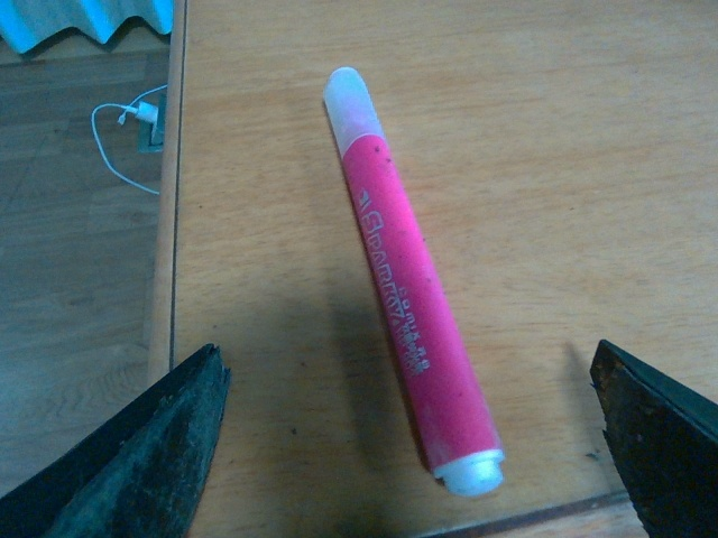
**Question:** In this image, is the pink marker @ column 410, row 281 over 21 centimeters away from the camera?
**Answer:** no

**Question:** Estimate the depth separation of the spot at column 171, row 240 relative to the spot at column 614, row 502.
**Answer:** 4.2 centimeters

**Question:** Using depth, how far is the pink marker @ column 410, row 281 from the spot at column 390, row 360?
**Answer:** 2.1 centimeters

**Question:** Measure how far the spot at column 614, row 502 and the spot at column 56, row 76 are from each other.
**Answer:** 123.6 centimeters

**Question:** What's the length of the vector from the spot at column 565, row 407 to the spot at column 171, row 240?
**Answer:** 12.0 centimeters

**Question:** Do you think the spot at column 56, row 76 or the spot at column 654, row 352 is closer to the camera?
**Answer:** the spot at column 654, row 352

